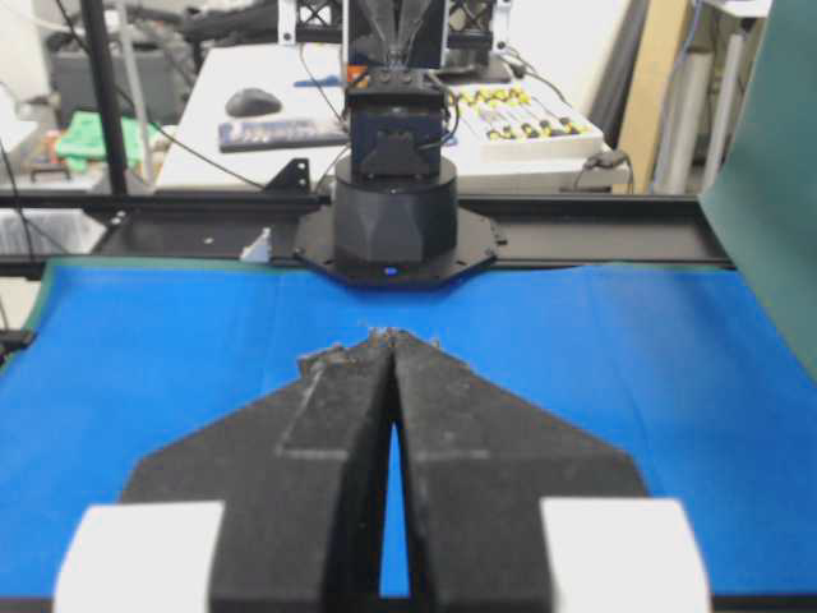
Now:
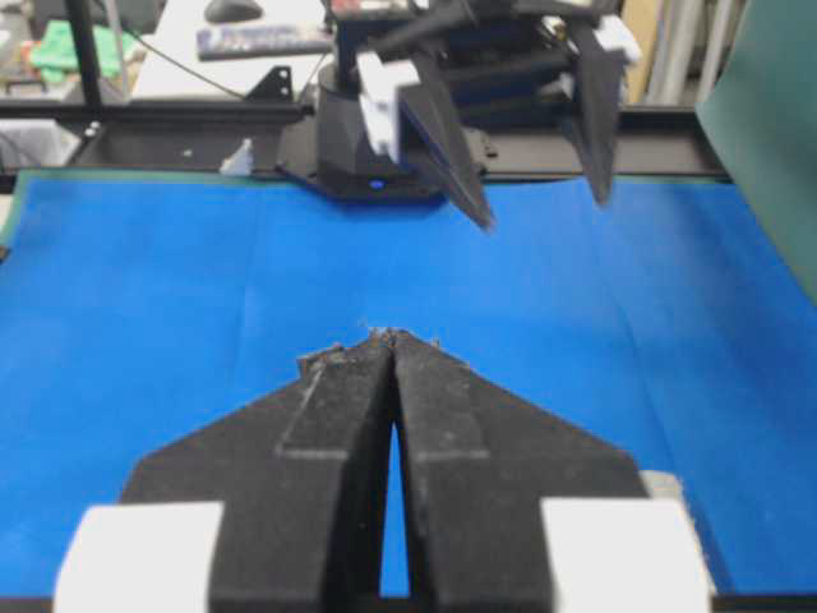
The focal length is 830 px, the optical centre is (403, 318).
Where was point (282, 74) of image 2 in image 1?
[300, 166]
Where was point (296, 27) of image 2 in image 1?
[314, 120]
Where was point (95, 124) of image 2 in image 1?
[121, 213]
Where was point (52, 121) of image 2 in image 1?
[80, 210]
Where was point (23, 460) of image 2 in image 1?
[44, 539]
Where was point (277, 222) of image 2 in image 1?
[294, 307]
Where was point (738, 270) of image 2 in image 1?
[744, 354]
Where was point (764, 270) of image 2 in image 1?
[769, 354]
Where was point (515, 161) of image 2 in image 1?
[524, 249]
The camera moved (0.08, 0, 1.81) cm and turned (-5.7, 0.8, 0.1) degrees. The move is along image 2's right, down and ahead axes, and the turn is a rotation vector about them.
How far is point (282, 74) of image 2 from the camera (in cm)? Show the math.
Match in image 1: (300, 166)
Lens distortion: small
Corrected for the turn = (300, 166) rotated by (5.7, -0.8, -0.1) degrees = (285, 79)
Shift in y = 79 - 74 = 5 px, too small to triangulate
Estimated depth: about 91.7 cm
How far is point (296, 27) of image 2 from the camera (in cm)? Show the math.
Match in image 1: (314, 120)
Lens distortion: small
Corrected for the turn = (314, 120) rotated by (5.7, -0.8, -0.1) degrees = (299, 30)
Shift in x = 299 - 296 = 3 px, too small to triangulate
Estimated depth: about 137.0 cm
